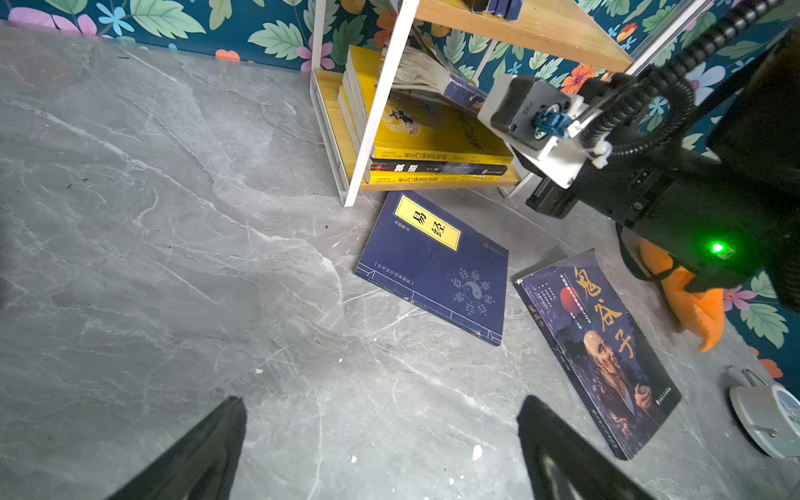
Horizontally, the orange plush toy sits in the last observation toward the right.
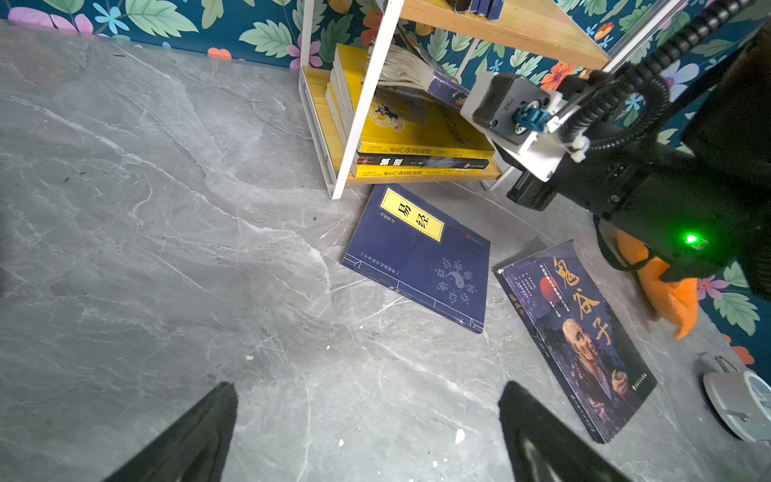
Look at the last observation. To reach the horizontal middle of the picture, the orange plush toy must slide left.
